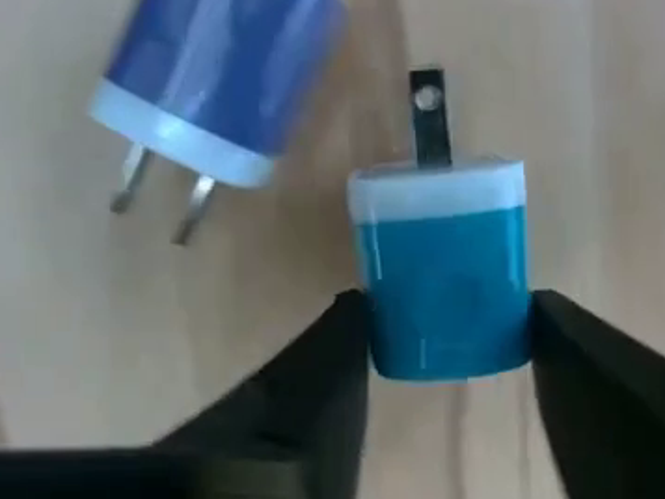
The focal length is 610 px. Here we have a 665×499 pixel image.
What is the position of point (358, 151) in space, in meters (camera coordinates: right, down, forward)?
(0.006, -0.020, 0.122)

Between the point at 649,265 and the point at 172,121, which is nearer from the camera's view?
the point at 172,121

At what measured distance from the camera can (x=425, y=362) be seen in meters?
0.101

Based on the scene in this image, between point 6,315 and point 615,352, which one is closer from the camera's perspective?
point 615,352

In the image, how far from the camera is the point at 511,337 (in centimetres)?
9.9

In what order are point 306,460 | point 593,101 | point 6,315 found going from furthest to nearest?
point 6,315
point 593,101
point 306,460

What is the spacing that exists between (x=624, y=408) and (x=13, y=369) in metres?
0.127

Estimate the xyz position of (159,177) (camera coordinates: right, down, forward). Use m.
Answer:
(-0.035, -0.015, 0.128)

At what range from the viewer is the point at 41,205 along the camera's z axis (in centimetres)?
13.2

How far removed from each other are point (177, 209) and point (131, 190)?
0.033 feet

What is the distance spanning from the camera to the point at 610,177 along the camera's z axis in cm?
11.7

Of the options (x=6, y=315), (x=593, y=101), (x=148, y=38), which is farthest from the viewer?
(x=6, y=315)

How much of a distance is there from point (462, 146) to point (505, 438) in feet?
0.216

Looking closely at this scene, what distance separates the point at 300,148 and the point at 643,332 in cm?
8.2

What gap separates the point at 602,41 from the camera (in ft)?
0.364

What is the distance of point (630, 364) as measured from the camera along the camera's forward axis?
0.073m

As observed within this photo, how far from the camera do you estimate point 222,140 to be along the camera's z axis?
95 millimetres

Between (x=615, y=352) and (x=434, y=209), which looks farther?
(x=434, y=209)

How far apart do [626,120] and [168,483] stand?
0.110 metres

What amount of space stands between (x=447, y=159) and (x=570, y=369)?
44mm

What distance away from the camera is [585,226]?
120mm

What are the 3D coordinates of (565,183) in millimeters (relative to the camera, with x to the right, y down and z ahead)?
(47, -13, 118)

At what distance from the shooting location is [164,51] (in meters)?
0.092
